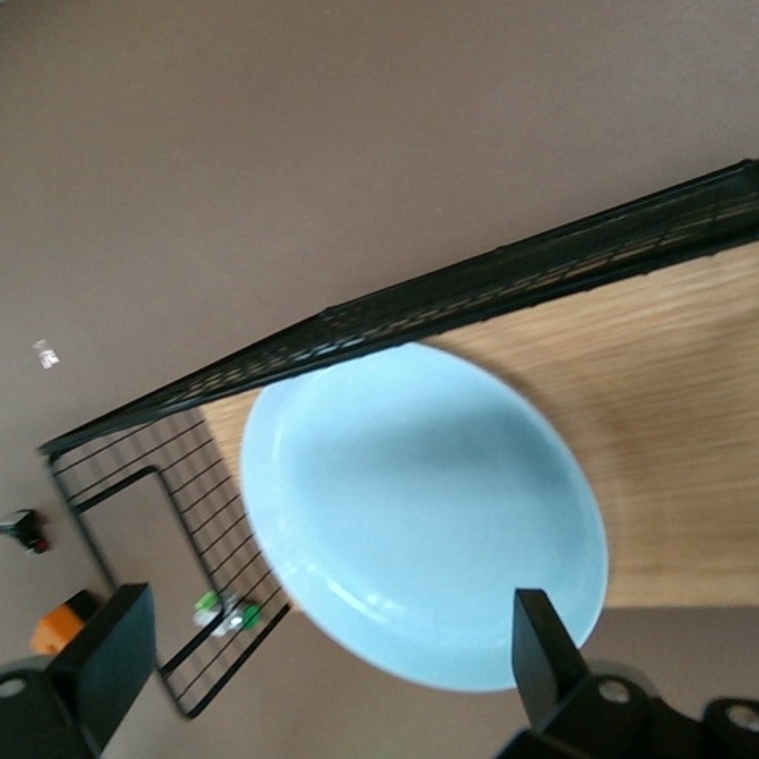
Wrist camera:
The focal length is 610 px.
- wrist frame vert delta from the tool axis to the wooden board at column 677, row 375 (millimeters): 56 up
- fingertip plane to the wooden board (millimeters): 57
- forward reach from the jaw tips to the pale blue plate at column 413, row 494 (millimeters): 124
- the pale blue plate left-right offset relative to the gripper (millimeters): 28 right
